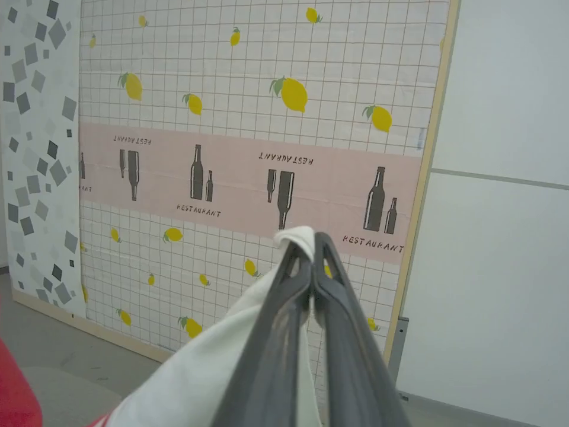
Point (309, 138) is how far from the camera?
[A] 61.1 inches [B] 33.4 inches
B

How far is point (90, 223) beyond point (505, 381) as seen from the camera?
[A] 19.5 inches [B] 11.6 inches
B

Is point (450, 276) farther from the camera than point (170, 324), or is it the other way around?
[A] point (450, 276) [B] point (170, 324)
B

Tell me how far it is between point (309, 138) and point (170, 324).
[A] 34.3 inches [B] 60.8 inches [C] 107.8 inches
A

Tell me how far into the scene point (181, 55) sits, measured from the camera.
[A] 23.9 inches [B] 37.4 inches
B

Point (380, 302): less than 70 inches from camera?
[A] No [B] Yes
B

Next, the distance between point (380, 302) and point (90, 223).
[A] 45.1 inches [B] 11.5 inches [C] 22.8 inches
A

